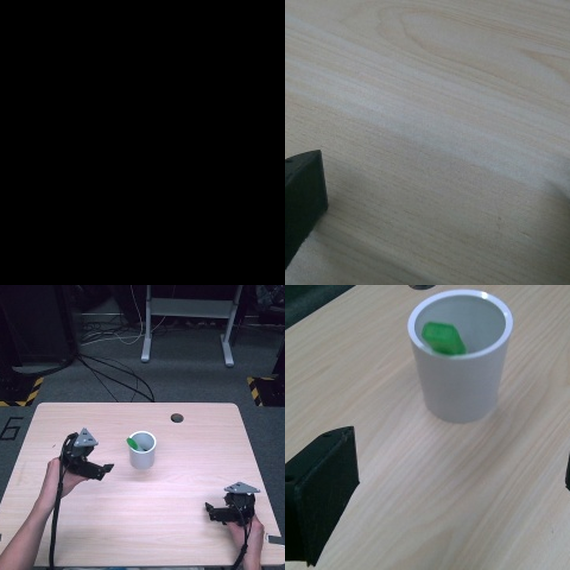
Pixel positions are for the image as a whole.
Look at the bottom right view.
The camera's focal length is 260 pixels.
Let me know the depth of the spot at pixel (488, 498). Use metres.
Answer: That's 0.231 meters.
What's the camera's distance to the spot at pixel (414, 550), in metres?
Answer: Somewhere near 0.218 meters.
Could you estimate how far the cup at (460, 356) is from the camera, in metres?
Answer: That's 0.192 meters.
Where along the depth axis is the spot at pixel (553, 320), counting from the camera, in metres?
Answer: Estimated at 0.335 meters.
